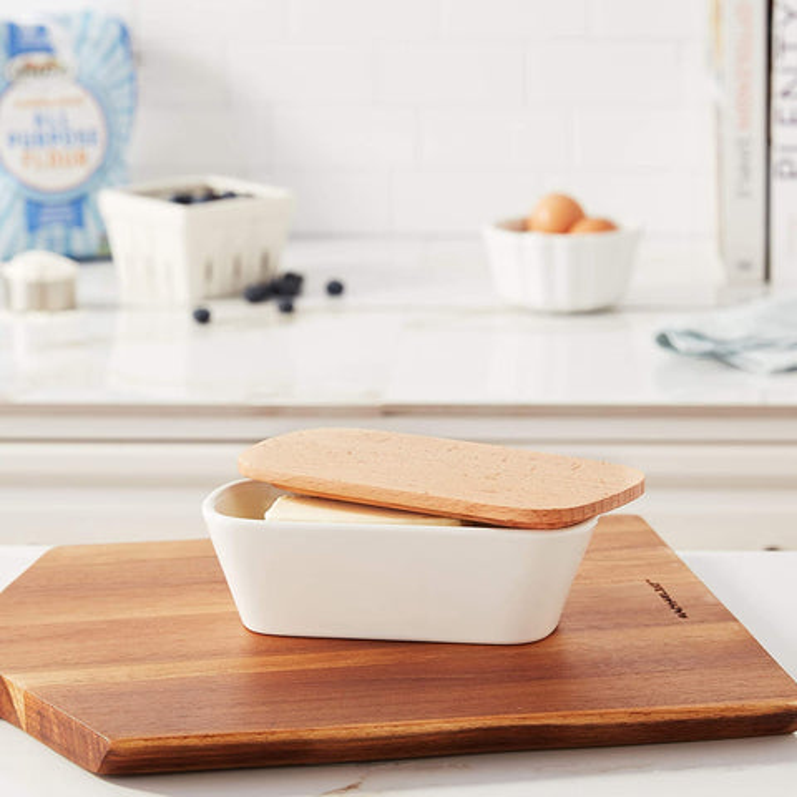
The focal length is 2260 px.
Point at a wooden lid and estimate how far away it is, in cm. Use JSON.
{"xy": [444, 475], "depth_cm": 102.2}
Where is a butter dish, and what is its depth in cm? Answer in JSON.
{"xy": [399, 555], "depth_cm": 100.0}
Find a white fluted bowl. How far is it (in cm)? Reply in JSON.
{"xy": [560, 266], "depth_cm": 175.1}
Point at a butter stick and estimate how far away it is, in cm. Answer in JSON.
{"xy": [346, 513], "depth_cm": 100.6}
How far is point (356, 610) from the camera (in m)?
1.016
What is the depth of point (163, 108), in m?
2.130
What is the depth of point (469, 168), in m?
2.122
